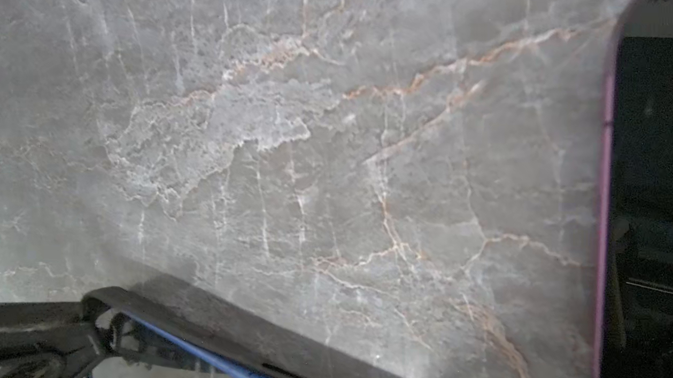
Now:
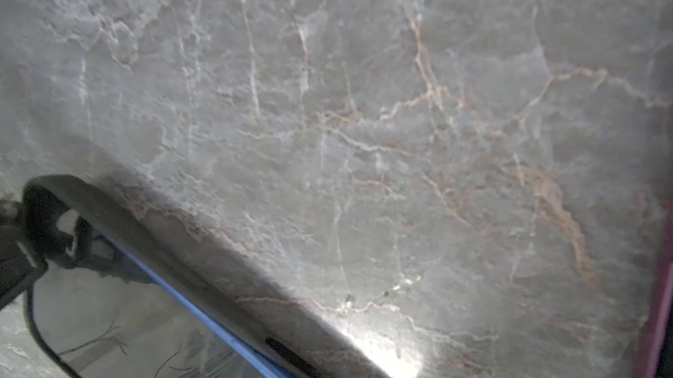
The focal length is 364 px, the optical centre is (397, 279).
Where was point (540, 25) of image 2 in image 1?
[474, 202]
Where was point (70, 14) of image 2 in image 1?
[136, 181]
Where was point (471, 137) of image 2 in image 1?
[429, 281]
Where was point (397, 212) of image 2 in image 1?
[375, 336]
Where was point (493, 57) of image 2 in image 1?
[441, 224]
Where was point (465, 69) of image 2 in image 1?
[420, 231]
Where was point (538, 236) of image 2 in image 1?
[488, 362]
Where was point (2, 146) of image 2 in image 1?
[79, 271]
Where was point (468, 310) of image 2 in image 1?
out of view
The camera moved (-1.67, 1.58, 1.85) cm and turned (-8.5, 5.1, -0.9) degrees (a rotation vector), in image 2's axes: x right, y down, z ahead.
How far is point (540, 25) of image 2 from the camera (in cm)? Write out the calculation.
Match in image 1: (474, 202)
Lens distortion: small, but non-square pixels can throw off triangulation
Estimated depth ≈ 7.3 cm
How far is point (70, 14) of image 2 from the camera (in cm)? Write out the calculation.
Match in image 1: (136, 181)
Lens distortion: small, but non-square pixels can throw off triangulation
Estimated depth ≈ 10.5 cm
